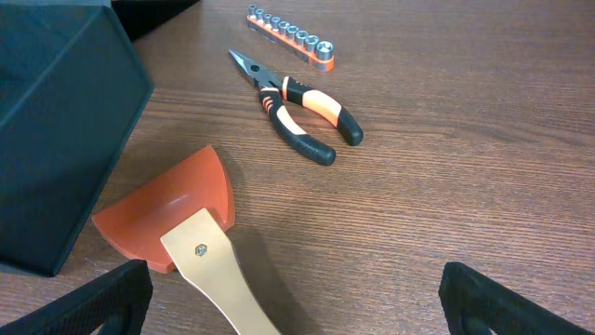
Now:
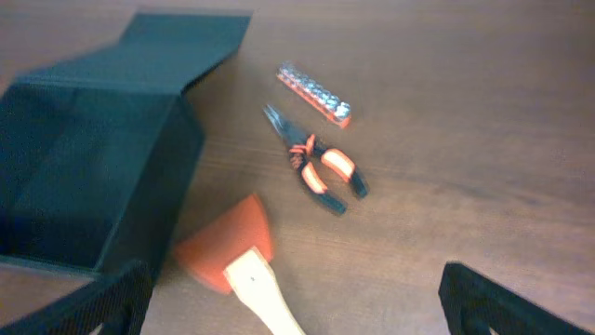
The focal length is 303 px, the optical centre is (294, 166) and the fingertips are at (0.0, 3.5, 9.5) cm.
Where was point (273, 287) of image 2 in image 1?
[231, 259]
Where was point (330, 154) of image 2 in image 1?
[312, 95]
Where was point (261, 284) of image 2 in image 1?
[213, 256]
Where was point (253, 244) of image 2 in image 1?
[205, 205]
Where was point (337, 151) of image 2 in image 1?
[321, 92]
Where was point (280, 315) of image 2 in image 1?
[240, 298]
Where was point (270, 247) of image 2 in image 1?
[229, 207]
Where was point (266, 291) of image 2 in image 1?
[220, 266]
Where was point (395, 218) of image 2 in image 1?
[402, 167]
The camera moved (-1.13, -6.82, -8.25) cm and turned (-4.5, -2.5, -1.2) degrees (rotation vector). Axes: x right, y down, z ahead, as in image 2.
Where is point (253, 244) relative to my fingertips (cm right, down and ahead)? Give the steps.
Match in image 1: (205, 205)
Lens distortion: small
Corrected for the turn = (205, 205) rotated by (4.5, 2.5, 1.2) degrees = (219, 179)
Parallax in y = 179 − 244 = -65 px
Pixels from centre = 179 − 166 = 13 px
Depth = (focal length × move down − pixels from centre × move ahead) / parallax = (303 × (-6.82) − 13 × (-8.25)) / (-65) = (-2066.46 − (-107.25)) / (-65) = -1959.21 / (-65) = 30.1 cm
Right of the camera = (x − centre x) × depth / focal length = (253 − 294) × 30.1 / 303 = -4.1 cm
Down from the camera = (y − centre y) × depth / focal length = (244 − 166) × 30.1 / 303 = 7.7 cm
Offset = (right, down, depth) − fingertips = (-4.1, 7.7, 30.1) − (0.0, 3.5, 9.5) = (-4.1, 4.2, 20.6) cm
Between the fingers? no
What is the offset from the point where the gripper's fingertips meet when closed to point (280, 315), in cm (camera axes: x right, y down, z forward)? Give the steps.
Match in image 1: (240, 298)
Lens distortion: small
Corrected for the turn = (240, 298) rotated by (4.5, 2.5, 1.2) degrees = (253, 269)
Parallax in y = 269 − 315 = -46 px
Pixels from centre = 269 − 166 = 103 px
Depth = (focal length × move down − pixels from centre × move ahead) / parallax = (303 × (-6.82) − 103 × (-8.25)) / (-46) = (-2066.46 − (-849.75)) / (-46) = -1216.71 / (-46) = 26.5 cm
Right of the camera ≈ -1.3 cm
Down from the camera ≈ 13.2 cm
Offset = (right, down, depth) − fingertips = (-1.3, 13.2, 26.5) − (0.0, 3.5, 9.5) = (-1.3, 9.7, 17.0) cm
Between the fingers? no
